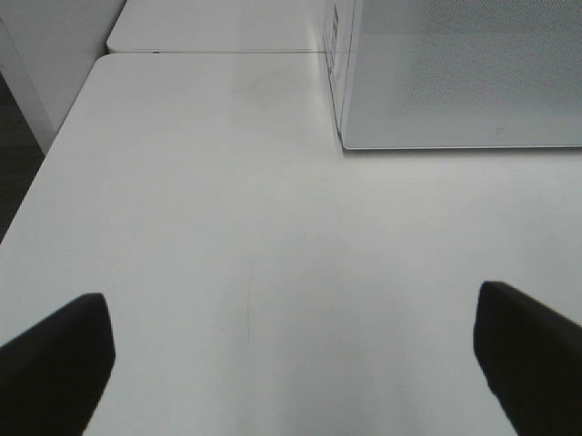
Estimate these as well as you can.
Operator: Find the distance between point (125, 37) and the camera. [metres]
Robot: 0.722
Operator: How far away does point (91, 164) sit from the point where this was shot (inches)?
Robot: 20.6
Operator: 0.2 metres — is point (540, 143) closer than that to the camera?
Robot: No
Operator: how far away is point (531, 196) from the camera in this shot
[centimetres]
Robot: 49.1
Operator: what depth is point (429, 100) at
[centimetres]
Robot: 47.3
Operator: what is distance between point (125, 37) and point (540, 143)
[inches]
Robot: 24.3
